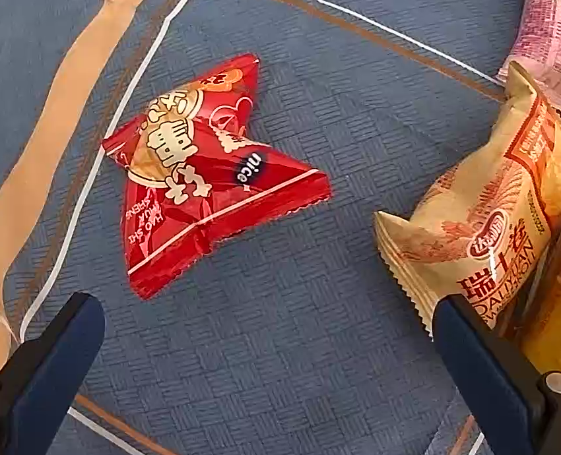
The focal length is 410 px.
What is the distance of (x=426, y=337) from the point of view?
150 millimetres

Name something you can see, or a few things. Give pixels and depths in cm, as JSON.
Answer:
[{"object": "red triangular packet", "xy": [202, 173], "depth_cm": 12.0}]

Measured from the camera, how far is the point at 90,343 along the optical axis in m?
0.095

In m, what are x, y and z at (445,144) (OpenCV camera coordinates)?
(0.070, -0.034, 0.158)

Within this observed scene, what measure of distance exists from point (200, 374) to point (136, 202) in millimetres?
74

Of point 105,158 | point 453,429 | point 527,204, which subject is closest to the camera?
point 527,204

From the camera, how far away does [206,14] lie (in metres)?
0.169

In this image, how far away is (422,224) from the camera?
123 mm

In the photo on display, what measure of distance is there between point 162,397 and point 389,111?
152 mm

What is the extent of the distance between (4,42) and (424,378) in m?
0.274

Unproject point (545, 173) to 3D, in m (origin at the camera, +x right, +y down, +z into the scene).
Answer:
(0.094, -0.017, 0.120)

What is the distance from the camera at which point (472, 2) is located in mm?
163

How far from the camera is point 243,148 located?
0.116 m

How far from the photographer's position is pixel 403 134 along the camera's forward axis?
15.9cm

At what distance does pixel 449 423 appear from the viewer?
144 mm

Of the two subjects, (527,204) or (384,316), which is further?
(384,316)

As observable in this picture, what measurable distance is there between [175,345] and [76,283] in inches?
2.02

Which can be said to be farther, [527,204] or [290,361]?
[290,361]
